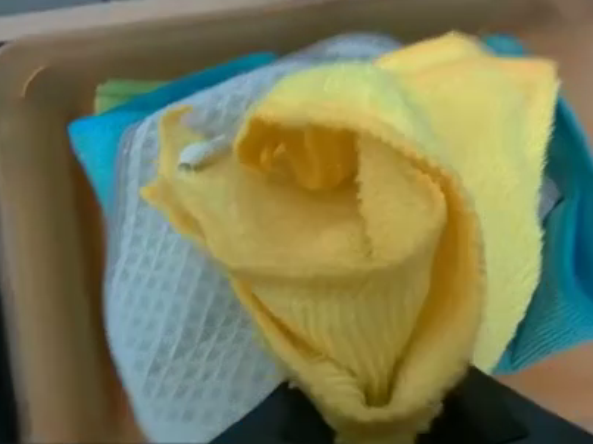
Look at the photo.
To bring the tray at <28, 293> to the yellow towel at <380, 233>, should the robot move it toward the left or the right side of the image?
right
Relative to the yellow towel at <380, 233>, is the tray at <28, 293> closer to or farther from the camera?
farther
